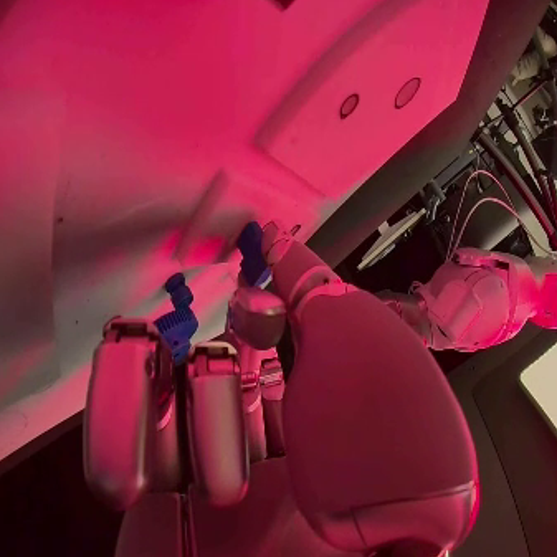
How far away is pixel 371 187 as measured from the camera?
248mm

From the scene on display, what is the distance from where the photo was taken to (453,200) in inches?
42.97

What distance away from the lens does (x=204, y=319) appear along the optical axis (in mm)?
213

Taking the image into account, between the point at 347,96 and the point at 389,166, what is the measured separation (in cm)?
16.9

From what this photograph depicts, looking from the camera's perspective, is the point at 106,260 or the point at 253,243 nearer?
the point at 106,260

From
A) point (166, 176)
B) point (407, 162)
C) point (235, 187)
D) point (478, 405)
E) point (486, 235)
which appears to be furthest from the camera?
point (478, 405)

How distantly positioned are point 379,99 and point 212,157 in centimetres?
9.0

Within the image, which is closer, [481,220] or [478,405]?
[481,220]

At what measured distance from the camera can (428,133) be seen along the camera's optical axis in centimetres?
20.6

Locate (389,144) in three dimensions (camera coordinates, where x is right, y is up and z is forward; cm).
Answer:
(8.9, 9.4, 16.2)

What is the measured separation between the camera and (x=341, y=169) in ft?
0.48

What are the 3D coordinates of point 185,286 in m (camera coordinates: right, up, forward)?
(-0.056, -0.003, 0.128)

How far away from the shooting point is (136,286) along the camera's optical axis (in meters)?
0.10

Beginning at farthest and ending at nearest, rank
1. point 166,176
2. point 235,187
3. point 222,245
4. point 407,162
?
point 407,162, point 222,245, point 235,187, point 166,176

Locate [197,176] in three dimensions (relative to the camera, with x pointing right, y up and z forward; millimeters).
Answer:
(-32, 33, 83)

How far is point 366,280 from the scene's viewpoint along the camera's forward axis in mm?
2464

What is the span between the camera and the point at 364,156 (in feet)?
0.49

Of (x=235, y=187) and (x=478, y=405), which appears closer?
(x=235, y=187)

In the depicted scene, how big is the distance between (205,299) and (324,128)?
137mm

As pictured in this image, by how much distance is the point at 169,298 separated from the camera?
0.442ft

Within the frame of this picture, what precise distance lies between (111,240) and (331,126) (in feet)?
0.34

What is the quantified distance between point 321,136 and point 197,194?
0.205 feet
